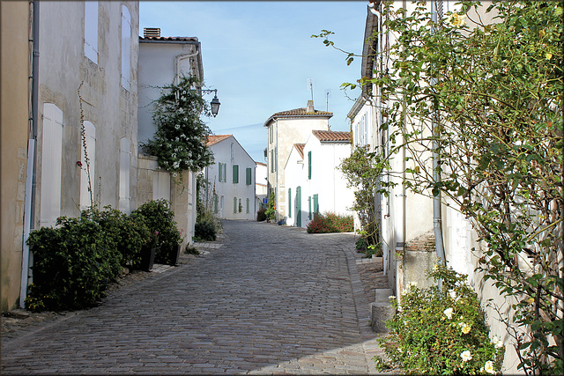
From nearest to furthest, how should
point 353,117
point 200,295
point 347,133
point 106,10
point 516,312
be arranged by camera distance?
point 516,312, point 200,295, point 106,10, point 353,117, point 347,133

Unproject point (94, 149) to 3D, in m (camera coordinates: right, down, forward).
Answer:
(-3.56, -0.74, 10.54)

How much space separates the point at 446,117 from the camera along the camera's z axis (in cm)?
429

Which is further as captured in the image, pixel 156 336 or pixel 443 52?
pixel 156 336

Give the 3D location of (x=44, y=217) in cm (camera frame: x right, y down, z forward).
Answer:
(-343, 43, 802)

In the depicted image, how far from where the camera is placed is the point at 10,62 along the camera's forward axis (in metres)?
6.02

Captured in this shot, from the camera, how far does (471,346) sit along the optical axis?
4.77m

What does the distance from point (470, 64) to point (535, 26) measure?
0.54m

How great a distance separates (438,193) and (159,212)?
9.86 metres

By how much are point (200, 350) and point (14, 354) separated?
1.82 meters

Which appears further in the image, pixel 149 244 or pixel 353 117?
pixel 353 117

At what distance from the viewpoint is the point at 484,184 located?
465 centimetres

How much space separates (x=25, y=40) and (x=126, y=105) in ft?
19.1

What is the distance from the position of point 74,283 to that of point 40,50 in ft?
10.8

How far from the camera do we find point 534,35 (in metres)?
3.75

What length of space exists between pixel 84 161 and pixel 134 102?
421 centimetres

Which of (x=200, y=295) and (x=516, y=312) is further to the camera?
(x=200, y=295)

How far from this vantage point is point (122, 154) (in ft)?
40.9

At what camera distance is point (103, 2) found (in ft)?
37.3

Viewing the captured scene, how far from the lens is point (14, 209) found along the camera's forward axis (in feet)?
23.9

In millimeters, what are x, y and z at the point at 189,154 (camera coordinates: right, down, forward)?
(-2493, -907, 15016)

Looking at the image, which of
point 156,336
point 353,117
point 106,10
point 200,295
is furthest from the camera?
point 353,117

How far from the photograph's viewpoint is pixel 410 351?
494cm
